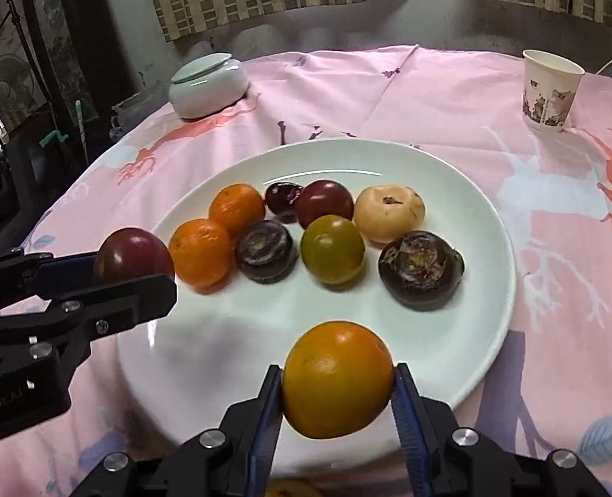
Depth reading at the spot at (x=314, y=195) in cm? Digits only.
Answer: 22
whether the orange tomato at (x=338, y=378) is farther from the viewer than the spot at (x=224, y=36)
Answer: No.
Which of the spot at (x=590, y=61) or the spot at (x=306, y=8) is the shorter distance from the camera?
Answer: spot at (x=590, y=61)
I need to know if the spot at (x=588, y=121) is closer than 10 cm to the camera.
Answer: No.
